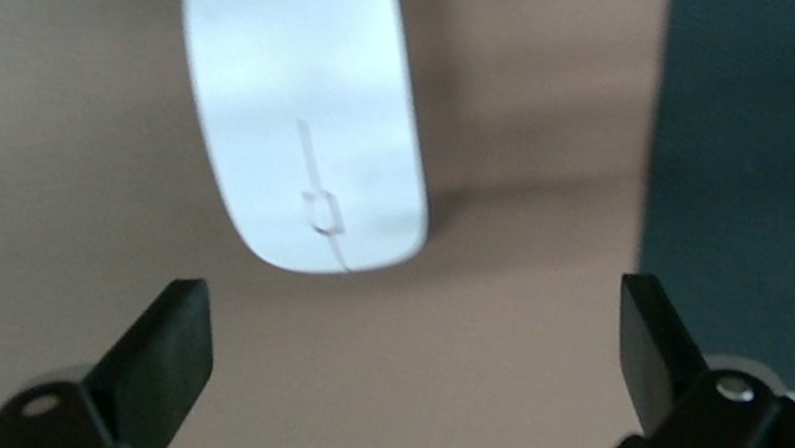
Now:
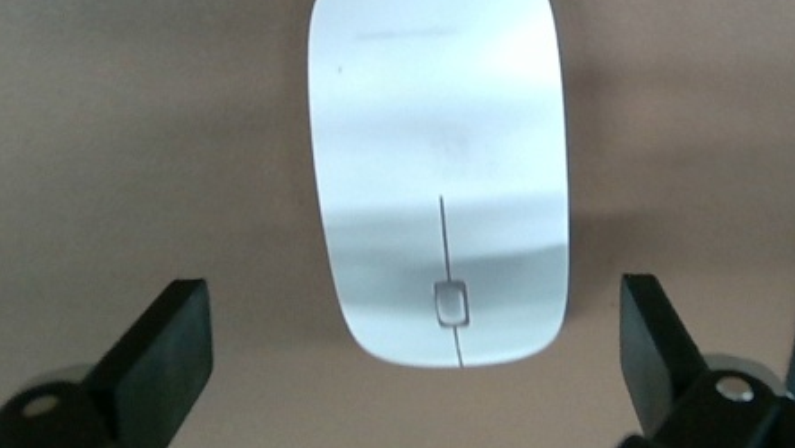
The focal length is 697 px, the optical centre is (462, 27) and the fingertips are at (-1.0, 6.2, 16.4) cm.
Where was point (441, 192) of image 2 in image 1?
[303, 117]
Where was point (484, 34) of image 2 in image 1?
out of view
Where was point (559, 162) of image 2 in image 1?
[400, 83]
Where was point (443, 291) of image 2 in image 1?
[318, 203]
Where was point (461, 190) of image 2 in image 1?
[321, 115]
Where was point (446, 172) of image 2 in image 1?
[307, 100]
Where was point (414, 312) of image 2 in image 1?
[297, 225]
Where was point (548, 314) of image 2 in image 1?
[412, 219]
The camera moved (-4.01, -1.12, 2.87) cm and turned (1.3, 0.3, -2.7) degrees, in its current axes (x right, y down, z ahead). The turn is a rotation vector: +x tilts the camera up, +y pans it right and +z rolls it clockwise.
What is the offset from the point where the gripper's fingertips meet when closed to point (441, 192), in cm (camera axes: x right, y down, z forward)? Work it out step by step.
In image 1: (303, 117)
Lens distortion: small
Corrected for the turn = (303, 117) rotated by (-1.3, -0.3, 2.7) degrees = (294, 126)
Shift in x = 294 - 441 = -147 px
Pixels from centre = 294 - 462 = -168 px
Depth = (focal length * move right - pixels from centre * move ahead) / shift = (697 * (-4.01) - (-168) * 2.87) / (-147) = (-2794.97 - (-482.16)) / (-147) = -2312.81 / (-147) = 15.7 cm
Right of the camera = (x - centre x) * depth / focal length = (441 - 462) * 15.7 / 697 = -0.5 cm
Down from the camera = (y - centre y) * depth / focal length = (192 - 27) * 15.7 / 697 = 3.7 cm
Offset = (right, down, depth) - fingertips = (-0.5, 3.7, 15.7) - (-1.0, 6.2, 16.4) = (0.5, -2.5, -0.7) cm
Would the fingertips close on that exact spot? no
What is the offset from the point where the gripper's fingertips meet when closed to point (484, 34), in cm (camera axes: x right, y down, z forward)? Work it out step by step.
In image 1: out of view, so can't triangulate
Depth ≈ 15.6 cm
Right of the camera = (x - centre x) * depth / focal length = (484 - 462) * 15.6 / 697 = 0.5 cm
Down from the camera = (y - centre y) * depth / focal length = (34 - 27) * 15.6 / 697 = 0.2 cm
Offset = (right, down, depth) - fingertips = (0.5, 0.2, 15.6) - (-1.0, 6.2, 16.4) = (1.5, -6.0, -0.8) cm
Would the fingertips close on that exact spot? no
